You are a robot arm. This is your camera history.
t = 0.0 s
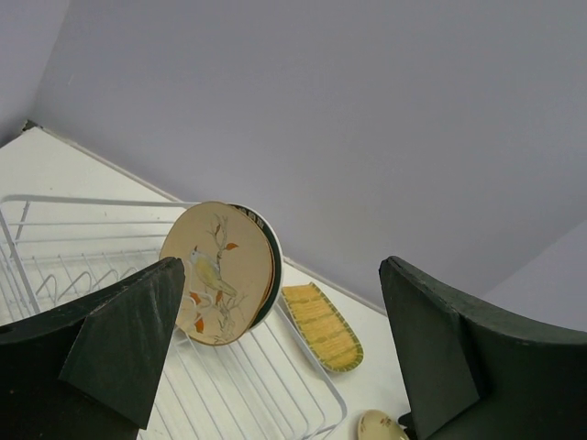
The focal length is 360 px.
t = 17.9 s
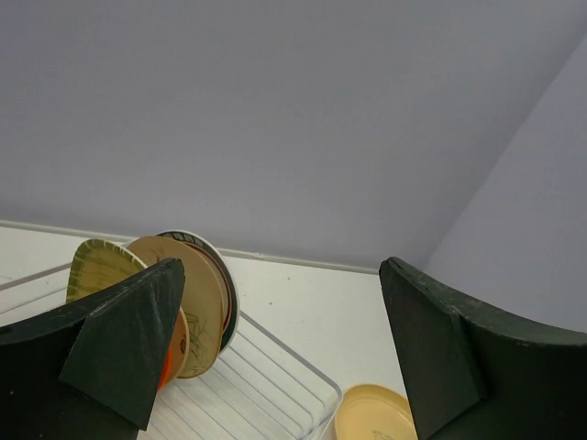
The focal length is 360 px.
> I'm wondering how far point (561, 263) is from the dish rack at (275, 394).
About 69.2 cm.
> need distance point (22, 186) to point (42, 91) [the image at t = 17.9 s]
About 18.7 cm.
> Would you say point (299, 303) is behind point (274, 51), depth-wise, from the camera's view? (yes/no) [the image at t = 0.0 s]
Yes.
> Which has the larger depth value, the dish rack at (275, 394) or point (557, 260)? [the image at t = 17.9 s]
Point (557, 260).
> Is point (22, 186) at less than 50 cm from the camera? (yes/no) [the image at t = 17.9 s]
No.
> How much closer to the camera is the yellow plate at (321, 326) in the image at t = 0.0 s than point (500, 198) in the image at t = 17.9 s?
18.6 cm.
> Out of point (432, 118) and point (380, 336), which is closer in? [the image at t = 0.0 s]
Point (432, 118).
